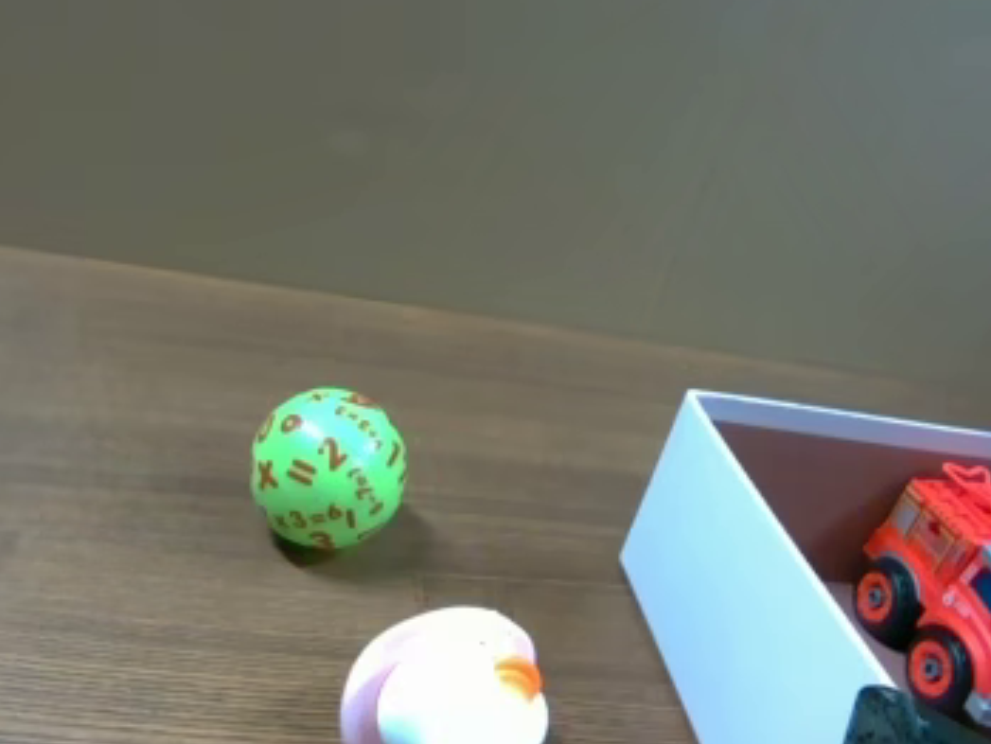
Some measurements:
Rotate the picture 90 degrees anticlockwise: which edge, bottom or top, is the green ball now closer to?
bottom
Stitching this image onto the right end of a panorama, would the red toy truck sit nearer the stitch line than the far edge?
no
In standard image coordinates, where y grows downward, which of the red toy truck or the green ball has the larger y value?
the red toy truck
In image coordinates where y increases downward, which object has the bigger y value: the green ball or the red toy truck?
the red toy truck
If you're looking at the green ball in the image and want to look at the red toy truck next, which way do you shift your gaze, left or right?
right
